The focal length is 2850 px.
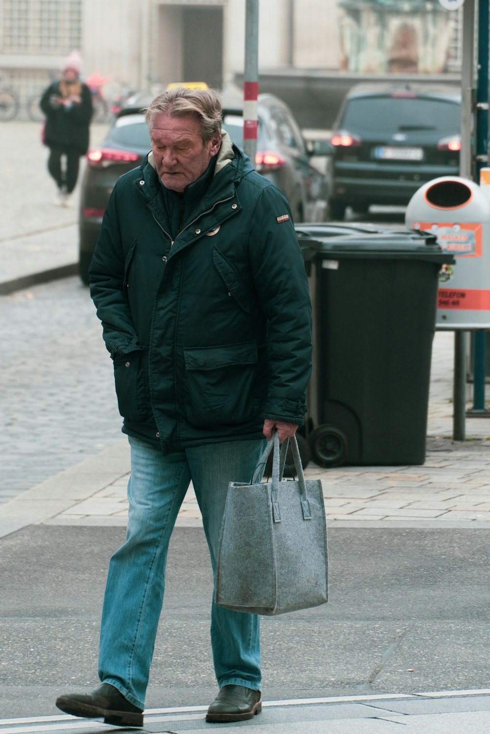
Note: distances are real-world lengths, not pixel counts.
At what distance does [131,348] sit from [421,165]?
2898 cm

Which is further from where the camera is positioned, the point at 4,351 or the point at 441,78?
the point at 441,78

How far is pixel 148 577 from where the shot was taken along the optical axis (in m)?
7.72

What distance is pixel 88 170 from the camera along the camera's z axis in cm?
2714

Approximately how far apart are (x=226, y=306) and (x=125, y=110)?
20.8 m

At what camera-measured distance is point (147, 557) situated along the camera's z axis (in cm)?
772

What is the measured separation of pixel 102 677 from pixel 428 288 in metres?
6.27

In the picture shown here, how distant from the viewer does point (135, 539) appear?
7.68 m

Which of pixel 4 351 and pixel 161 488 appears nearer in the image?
pixel 161 488

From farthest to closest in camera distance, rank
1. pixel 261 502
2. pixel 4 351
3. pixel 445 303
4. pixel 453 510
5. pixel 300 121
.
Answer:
1. pixel 300 121
2. pixel 4 351
3. pixel 445 303
4. pixel 453 510
5. pixel 261 502

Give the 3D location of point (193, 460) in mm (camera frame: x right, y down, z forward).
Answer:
(-140, 252, 7727)

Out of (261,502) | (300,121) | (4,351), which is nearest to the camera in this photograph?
(261,502)

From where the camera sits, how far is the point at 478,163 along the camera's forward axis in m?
17.0

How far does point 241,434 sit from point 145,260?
534 mm

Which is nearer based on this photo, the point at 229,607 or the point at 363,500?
the point at 229,607

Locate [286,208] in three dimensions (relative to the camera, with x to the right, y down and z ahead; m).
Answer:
(0.11, -0.42, 7.63)

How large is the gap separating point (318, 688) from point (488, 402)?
28.8ft

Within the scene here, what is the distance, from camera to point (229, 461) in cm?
770

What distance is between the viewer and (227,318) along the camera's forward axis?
7539 millimetres

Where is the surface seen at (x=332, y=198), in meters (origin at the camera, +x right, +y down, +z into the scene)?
(1.13, -2.17, 36.75)

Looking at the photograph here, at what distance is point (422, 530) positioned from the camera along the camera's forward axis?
11.8 metres

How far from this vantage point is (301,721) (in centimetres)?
775

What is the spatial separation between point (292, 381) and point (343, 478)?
6.32 m
